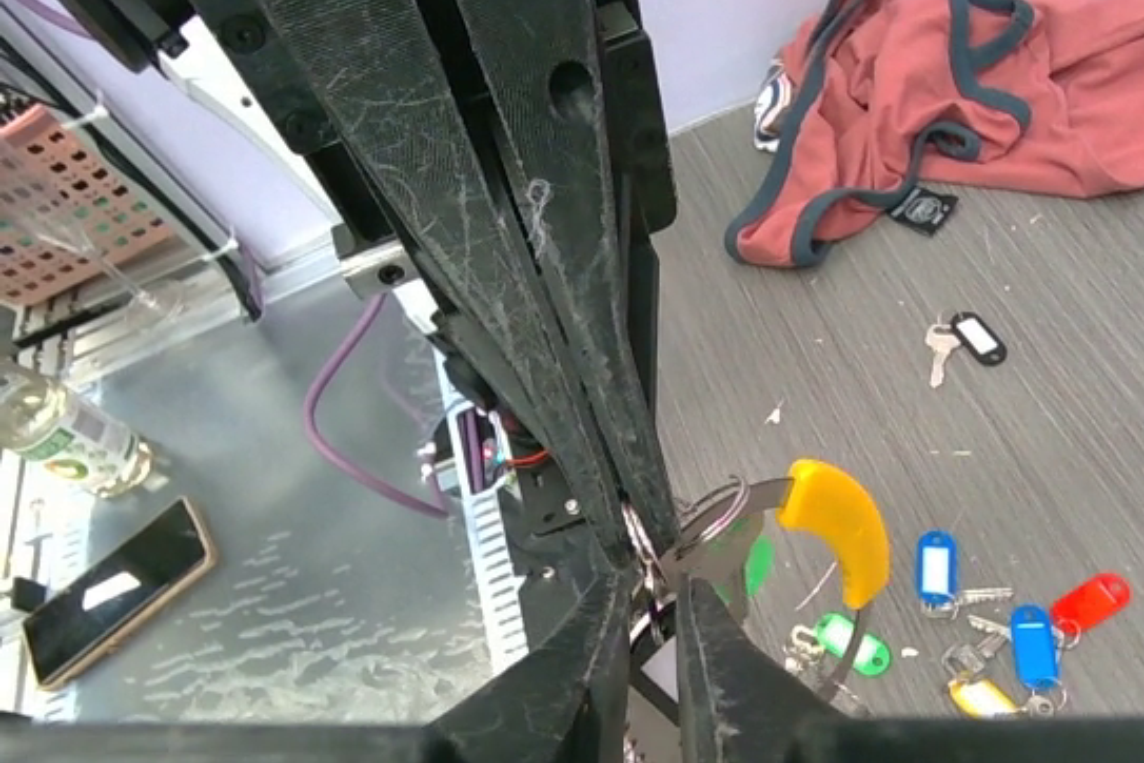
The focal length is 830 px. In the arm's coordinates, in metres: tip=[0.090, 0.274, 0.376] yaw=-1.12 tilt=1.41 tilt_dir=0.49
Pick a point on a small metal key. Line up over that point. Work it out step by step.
Small metal key: pixel (706, 555)
Going straight down, the gripper lands at: (661, 609)
Gap right in the image: about 0.009 m
Gap up in the image: about 0.011 m
Image right, in the arm's axes = (cos(yaw), sin(yaw)) = (cos(-1.12), sin(-1.12)) = (0.436, -0.900)
Image up, in the arm's axes = (-sin(yaw), cos(yaw)) = (0.900, 0.436)
Move = gap right * image right + gap up * image up = 0.009 * (0.436, -0.900) + 0.011 * (0.900, 0.436) = (0.014, -0.003) m
Target = tip + move = (0.090, 0.274) + (0.014, -0.003) = (0.104, 0.271) m
Distance to move = sqrt(0.014^2 + (-0.003)^2) = 0.014 m
Lined up to begin with (within 0.02 m)? 0.014 < 0.02, so yes
